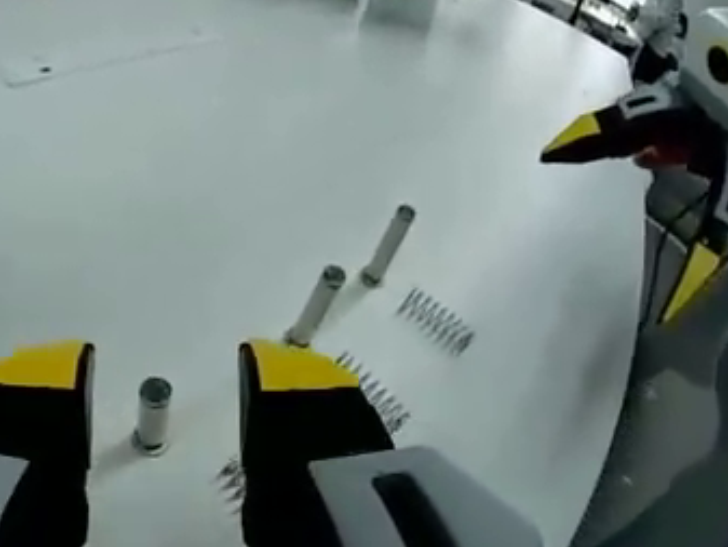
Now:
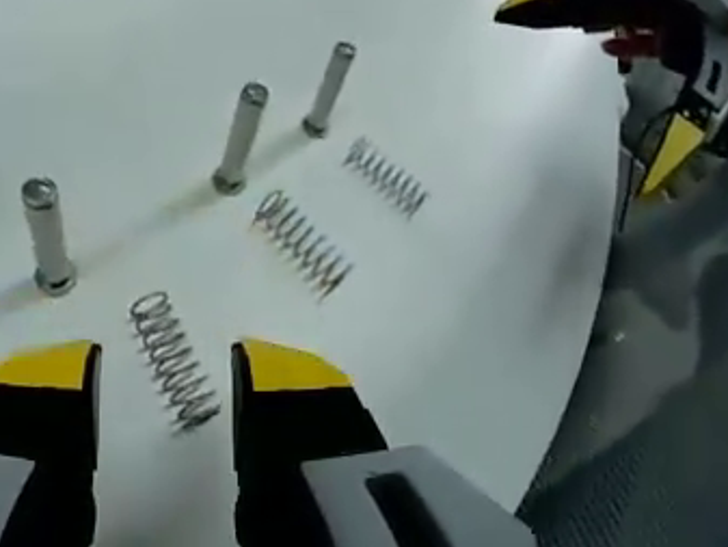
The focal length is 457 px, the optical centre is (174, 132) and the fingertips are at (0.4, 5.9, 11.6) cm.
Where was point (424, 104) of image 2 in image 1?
[467, 236]
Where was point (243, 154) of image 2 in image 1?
[315, 323]
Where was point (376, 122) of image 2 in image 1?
[425, 261]
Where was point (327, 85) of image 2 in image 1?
[386, 242]
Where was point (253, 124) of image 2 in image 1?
[328, 301]
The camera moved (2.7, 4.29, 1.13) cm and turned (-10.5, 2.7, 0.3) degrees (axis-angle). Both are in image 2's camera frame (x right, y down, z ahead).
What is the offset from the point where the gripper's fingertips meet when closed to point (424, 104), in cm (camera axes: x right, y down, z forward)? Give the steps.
In image 1: (467, 236)
Lens distortion: too large to triangulate
Depth by eye ~ 29.6 cm
Right of the camera ~ 18.2 cm
Down from the camera ~ -2.0 cm
From the fingertips = (right, down, depth) - fingertips = (18.2, -2.0, 29.6) - (0.4, 5.9, 11.6) = (17.8, -7.9, 18.0) cm
Would the fingertips close on that exact spot? no
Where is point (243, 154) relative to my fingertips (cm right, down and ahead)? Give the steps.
In image 1: (315, 323)
Lens distortion: too large to triangulate
Depth by eye ~ 20.6 cm
Right of the camera = (x - centre x) * depth / focal length = (243 - 174) * 20.6 / 457 = 3.1 cm
Down from the camera = (y - centre y) * depth / focal length = (154 - 132) * 20.6 / 457 = 1.0 cm
From the fingertips = (right, down, depth) - fingertips = (3.1, 1.0, 20.6) - (0.4, 5.9, 11.6) = (2.7, -4.9, 9.0) cm
Would the fingertips close on that exact spot? no
